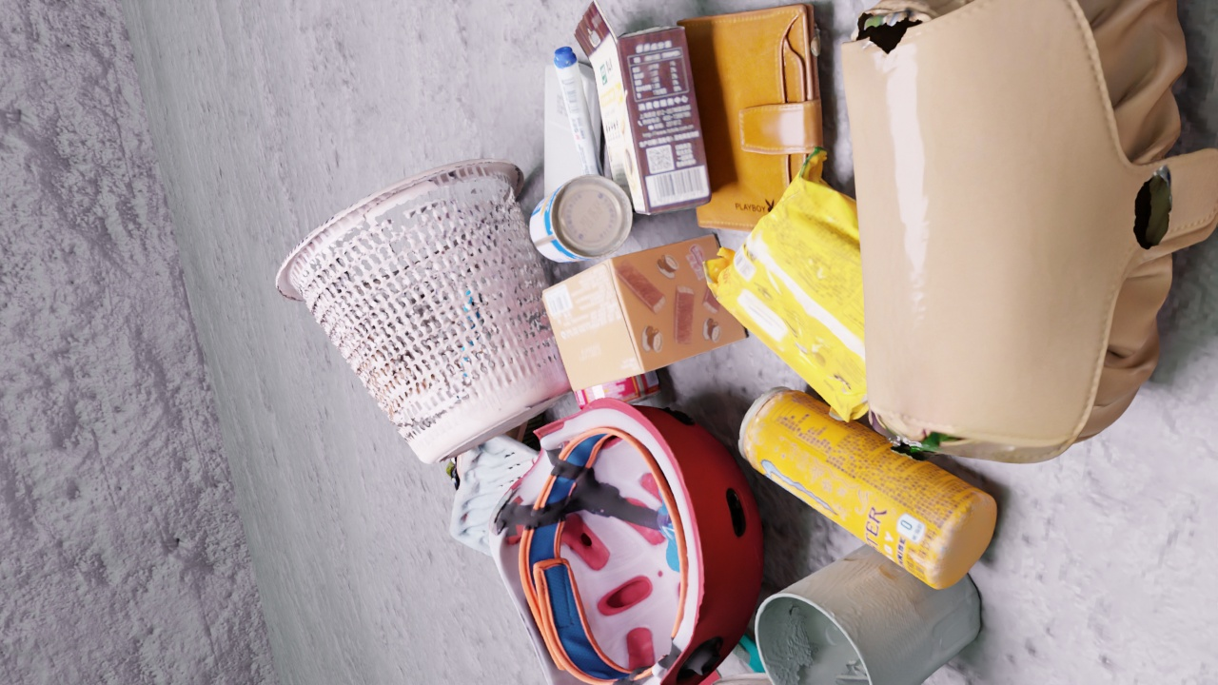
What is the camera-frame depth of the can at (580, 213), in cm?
60.8
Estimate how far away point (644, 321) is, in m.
0.570
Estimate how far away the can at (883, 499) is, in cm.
50.9
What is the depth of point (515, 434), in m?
0.843
